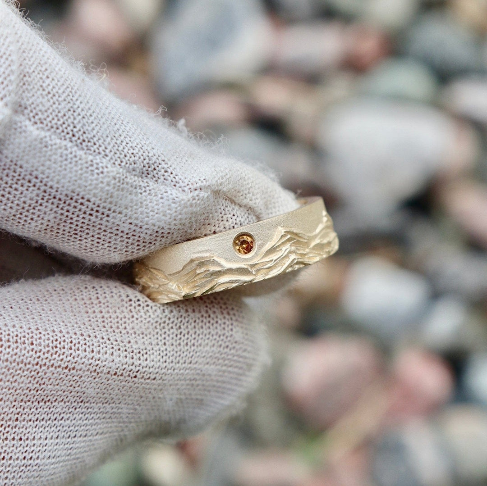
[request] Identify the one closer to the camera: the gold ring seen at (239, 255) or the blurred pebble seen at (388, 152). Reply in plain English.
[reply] Measured from the camera, the closer of the gold ring seen at (239, 255) and the blurred pebble seen at (388, 152) is the gold ring.
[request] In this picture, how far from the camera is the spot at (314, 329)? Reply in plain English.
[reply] As far as I can tell, the spot at (314, 329) is 164 millimeters from the camera.
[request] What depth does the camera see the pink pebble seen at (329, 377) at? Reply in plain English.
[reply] The pink pebble seen at (329, 377) sits 152 millimeters from the camera.
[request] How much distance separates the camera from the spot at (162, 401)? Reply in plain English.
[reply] Relative to the camera, the spot at (162, 401) sits at a depth of 88 millimeters.
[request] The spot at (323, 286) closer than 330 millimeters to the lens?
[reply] Yes
